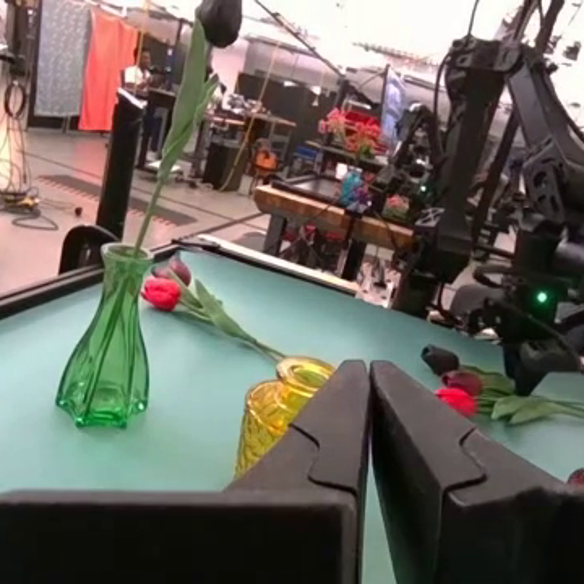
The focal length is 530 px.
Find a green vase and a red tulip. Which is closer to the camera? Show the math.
Green vase: at (103, 388), depth ≈ 37.7 cm
Red tulip: at (161, 292), depth ≈ 59.2 cm
Depths: 37.7 < 59.2
Answer: green vase
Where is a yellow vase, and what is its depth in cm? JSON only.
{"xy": [279, 396], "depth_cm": 32.8}
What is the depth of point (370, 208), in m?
1.88
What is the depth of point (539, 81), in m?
0.60
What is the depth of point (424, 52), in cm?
492.4
